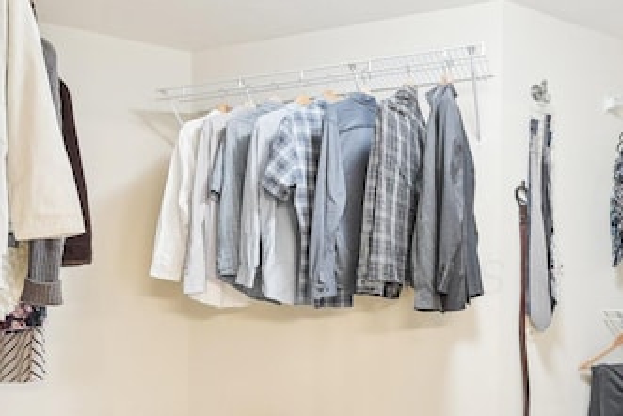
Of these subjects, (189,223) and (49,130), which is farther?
(189,223)

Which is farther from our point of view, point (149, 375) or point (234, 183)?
point (149, 375)

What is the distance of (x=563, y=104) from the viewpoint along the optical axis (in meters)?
2.11

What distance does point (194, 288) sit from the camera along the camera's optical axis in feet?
6.37

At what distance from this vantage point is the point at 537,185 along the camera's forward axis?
1967mm

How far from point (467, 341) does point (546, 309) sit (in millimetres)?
332

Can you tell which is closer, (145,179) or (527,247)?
(527,247)

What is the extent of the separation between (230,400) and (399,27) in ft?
5.91

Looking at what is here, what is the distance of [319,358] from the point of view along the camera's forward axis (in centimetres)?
222

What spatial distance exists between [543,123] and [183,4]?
4.94ft

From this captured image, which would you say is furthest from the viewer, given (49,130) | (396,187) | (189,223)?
(189,223)

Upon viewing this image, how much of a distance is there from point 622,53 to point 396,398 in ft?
6.02

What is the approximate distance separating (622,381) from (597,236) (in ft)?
2.04

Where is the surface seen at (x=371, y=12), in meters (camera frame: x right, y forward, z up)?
(0.26, 2.20, 0.77)

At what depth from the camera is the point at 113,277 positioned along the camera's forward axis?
8.09 feet

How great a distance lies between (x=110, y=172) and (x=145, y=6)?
2.35 ft

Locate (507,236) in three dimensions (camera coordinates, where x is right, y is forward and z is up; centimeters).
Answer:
(76, 192, -11)

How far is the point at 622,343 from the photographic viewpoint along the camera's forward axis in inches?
79.3

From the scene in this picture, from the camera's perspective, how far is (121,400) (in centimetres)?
243

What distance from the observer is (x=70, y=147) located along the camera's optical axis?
63.0 inches

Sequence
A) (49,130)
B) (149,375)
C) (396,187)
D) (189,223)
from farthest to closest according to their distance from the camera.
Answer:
(149,375), (189,223), (396,187), (49,130)

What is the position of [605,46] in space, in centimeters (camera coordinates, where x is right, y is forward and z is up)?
(130, 225, 71)

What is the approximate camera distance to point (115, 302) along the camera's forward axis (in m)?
2.46
